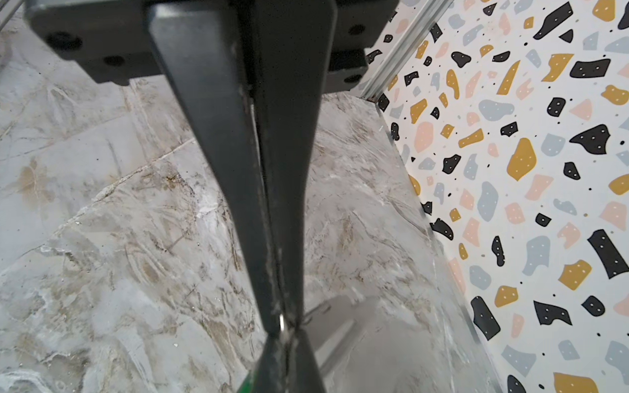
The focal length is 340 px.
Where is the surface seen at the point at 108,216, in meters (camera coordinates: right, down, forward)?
(-0.227, 0.019, 0.357)

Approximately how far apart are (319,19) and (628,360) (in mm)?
559

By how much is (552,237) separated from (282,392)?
0.565 metres

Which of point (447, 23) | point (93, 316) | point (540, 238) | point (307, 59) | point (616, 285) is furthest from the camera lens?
point (447, 23)

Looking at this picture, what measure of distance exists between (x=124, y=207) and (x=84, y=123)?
0.125m

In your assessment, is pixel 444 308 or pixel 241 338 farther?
pixel 444 308

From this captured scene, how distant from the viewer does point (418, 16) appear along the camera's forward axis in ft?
2.442

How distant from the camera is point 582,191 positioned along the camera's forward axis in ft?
1.632

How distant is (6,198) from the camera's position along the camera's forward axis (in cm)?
31.2

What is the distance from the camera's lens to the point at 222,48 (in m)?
0.071

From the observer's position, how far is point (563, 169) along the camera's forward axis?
1.700ft

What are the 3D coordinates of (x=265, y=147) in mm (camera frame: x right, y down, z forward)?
(-12, -11, 81)

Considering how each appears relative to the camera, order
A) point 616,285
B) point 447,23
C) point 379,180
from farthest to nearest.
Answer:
point 447,23
point 379,180
point 616,285

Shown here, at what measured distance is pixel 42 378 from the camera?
0.267m

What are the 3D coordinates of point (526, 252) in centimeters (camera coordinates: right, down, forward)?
(31.6, 7.4, 55.0)

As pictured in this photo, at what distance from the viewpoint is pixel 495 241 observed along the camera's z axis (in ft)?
1.941

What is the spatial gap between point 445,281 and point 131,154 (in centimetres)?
51.5

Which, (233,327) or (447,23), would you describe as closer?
(233,327)

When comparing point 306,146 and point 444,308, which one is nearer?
point 306,146

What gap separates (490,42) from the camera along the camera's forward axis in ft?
2.070

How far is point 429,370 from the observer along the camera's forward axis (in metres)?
0.479

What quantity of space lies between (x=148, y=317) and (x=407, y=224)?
1.469 ft

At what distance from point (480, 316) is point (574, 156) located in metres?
0.270
